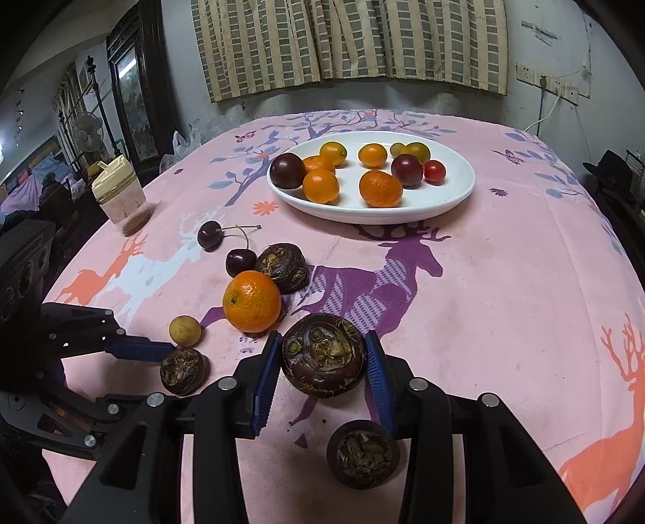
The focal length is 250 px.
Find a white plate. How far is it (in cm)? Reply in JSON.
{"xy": [341, 211], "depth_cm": 19.6}
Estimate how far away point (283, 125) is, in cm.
54.7
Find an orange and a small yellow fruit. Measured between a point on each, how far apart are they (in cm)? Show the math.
Orange: pixel (252, 302), depth ≈ 15.1 cm
Small yellow fruit: pixel (184, 330), depth ≈ 15.7 cm
Gap in the image plane ≈ 6.0 cm
Depth gap = 15.7 − 15.1 = 0.6 cm
Straight-line distance = √(gap in the image plane² + depth gap²) = √(6.0² + 0.6²) = 6.0 cm
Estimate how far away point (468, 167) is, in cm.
24.3
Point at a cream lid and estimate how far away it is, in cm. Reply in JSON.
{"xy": [124, 170], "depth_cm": 25.8}
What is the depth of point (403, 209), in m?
0.18
